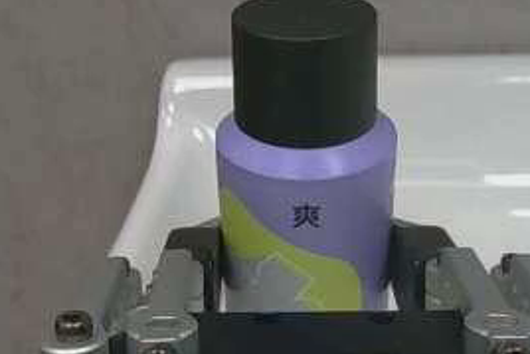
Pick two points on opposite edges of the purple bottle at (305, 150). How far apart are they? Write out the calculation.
Real size: about 4.4 cm
Opposite edges: (218, 150), (394, 150)
Size in pixels = 394 - 218 = 176 px
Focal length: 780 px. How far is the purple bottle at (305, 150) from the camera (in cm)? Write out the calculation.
Distance from the camera = focal length * real size / size in pixels = 780 * 4.4 / 176 = 19.5 cm
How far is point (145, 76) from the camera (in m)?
0.411
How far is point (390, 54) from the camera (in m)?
0.392
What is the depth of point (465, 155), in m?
0.364
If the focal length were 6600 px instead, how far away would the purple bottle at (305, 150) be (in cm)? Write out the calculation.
Distance from the camera = focal length * real size / size in pixels = 6600 * 4.4 / 176 = 165.0 cm
